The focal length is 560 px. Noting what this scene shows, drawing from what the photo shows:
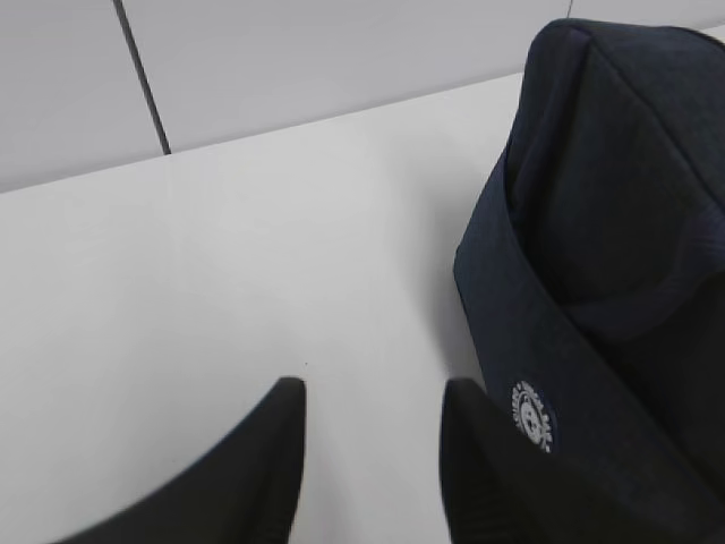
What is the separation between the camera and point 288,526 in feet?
0.322

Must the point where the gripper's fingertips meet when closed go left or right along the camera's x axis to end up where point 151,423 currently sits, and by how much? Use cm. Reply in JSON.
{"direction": "left", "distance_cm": 12.4}

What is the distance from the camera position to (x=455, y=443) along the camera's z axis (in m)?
0.105

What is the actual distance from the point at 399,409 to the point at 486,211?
4.98 inches

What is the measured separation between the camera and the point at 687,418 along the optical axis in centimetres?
17.6

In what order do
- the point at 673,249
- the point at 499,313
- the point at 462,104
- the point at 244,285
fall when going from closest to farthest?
the point at 673,249
the point at 499,313
the point at 244,285
the point at 462,104

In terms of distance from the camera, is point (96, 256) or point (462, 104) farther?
point (462, 104)

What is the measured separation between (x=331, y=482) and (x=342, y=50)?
1.240ft

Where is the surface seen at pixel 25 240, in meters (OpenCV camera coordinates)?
(-0.255, -0.009, 0.425)

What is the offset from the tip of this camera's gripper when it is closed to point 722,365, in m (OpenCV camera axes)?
(0.100, -0.003, 0.041)

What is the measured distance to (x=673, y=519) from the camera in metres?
0.181

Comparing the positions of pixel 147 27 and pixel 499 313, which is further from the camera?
pixel 147 27

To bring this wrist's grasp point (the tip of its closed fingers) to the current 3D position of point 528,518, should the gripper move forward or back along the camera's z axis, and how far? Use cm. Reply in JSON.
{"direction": "back", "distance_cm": 5.0}

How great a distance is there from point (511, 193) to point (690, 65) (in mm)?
98

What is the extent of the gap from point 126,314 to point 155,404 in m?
0.076

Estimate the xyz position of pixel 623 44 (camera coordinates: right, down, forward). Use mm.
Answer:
(101, -80, 217)

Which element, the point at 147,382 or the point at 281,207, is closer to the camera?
the point at 147,382

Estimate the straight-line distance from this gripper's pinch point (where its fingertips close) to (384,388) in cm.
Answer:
22.5

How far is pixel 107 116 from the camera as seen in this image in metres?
0.471

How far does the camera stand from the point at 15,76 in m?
0.421

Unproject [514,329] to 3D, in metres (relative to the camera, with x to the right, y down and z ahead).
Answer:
(0.072, 0.036, 0.265)

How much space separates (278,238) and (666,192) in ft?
0.981

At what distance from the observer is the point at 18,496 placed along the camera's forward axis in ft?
0.964

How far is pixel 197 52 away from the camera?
0.463m

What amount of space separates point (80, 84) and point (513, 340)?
0.385 m

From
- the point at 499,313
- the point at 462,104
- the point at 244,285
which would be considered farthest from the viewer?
the point at 462,104

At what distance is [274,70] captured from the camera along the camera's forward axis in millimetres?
503
